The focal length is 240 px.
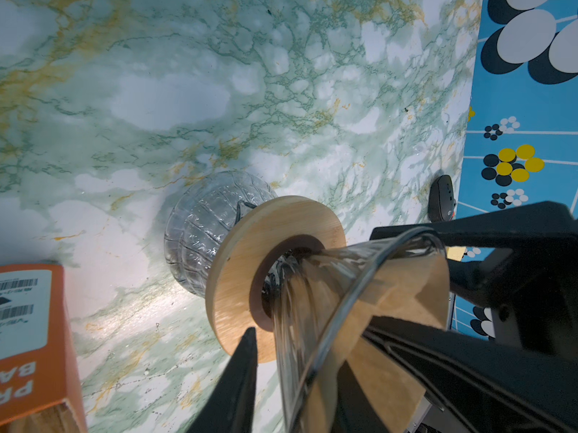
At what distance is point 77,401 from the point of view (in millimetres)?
109

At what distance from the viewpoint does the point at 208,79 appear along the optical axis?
18.8cm

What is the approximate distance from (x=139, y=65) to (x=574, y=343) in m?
0.273

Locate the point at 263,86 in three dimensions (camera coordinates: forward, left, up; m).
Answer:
(0.217, 0.023, 0.114)

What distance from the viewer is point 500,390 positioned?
80 mm

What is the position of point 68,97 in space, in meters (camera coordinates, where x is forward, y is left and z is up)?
(0.145, 0.138, 0.070)

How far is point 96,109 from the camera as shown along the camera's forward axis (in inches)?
6.08

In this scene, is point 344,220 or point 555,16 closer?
point 344,220

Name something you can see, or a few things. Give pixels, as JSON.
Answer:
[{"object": "dripper", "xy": [315, 292]}]

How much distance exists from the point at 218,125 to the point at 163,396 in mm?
250

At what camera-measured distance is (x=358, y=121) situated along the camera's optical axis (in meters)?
0.303

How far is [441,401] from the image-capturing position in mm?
106

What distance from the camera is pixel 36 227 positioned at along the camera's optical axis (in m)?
0.155

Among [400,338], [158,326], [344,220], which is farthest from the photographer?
[344,220]

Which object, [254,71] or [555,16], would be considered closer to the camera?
[254,71]

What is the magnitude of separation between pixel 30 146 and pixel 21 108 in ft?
0.067

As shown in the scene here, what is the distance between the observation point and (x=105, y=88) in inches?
6.05

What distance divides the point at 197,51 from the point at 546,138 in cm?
62.9
